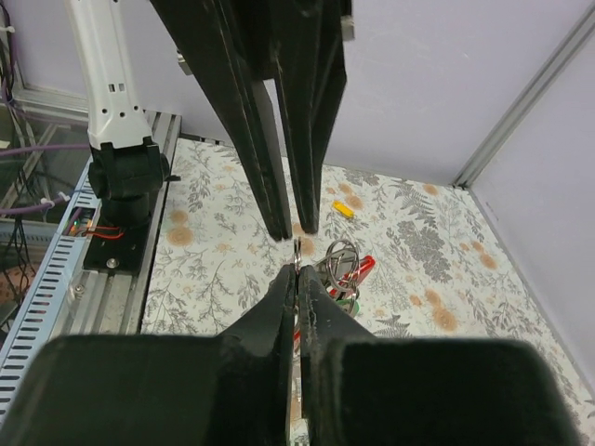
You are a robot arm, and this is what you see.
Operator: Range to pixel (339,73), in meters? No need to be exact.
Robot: 0.16 m
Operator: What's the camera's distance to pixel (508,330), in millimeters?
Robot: 632 mm
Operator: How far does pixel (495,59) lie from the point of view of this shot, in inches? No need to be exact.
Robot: 29 in
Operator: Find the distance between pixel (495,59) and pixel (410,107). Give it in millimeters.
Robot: 187 mm
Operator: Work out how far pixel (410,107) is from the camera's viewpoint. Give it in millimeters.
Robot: 804 mm
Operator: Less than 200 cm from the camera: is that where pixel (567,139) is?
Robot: yes
